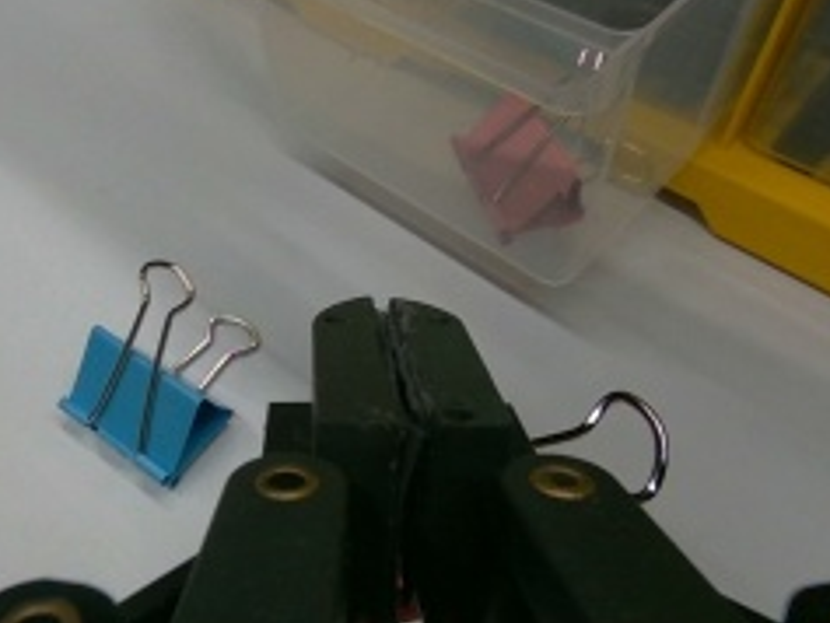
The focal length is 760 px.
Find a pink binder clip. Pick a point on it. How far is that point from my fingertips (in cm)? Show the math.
Where the fingertips would meet: pixel (377, 362), depth ≈ 11.2 cm
Pink binder clip: pixel (523, 162), depth ≈ 18.0 cm
Ahead = object depth - fingertip depth = 18.0 - 11.2 = 6.8 cm
Right of the fingertips ≈ 4.0 cm
Down from the fingertips ≈ -4.3 cm
Total distance = sqrt(ahead^2 + right^2 + down^2) = sqrt(6.8^2 + 4.0^2 + (-4.3)^2) = 9.0 cm
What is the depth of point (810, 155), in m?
0.218
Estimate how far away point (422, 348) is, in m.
0.097
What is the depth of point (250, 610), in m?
0.056
